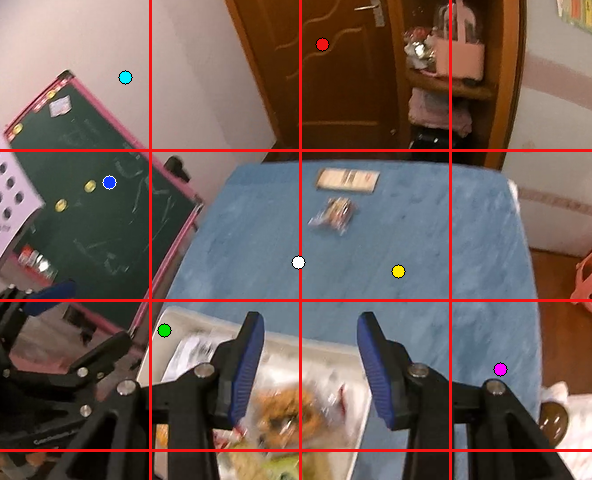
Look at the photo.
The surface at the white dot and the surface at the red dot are 131.5 centimetres apart.
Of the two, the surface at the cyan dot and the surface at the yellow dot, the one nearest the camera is the surface at the yellow dot.
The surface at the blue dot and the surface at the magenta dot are 96.7 centimetres apart.
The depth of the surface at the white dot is 46.4 centimetres.
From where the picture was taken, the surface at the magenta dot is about 26.0 centimetres away.
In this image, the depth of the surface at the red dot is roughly 118.0 centimetres.
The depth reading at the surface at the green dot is 36.8 centimetres.
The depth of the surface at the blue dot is 63.3 centimetres.
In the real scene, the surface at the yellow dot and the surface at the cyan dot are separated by 111.8 centimetres, point to point.
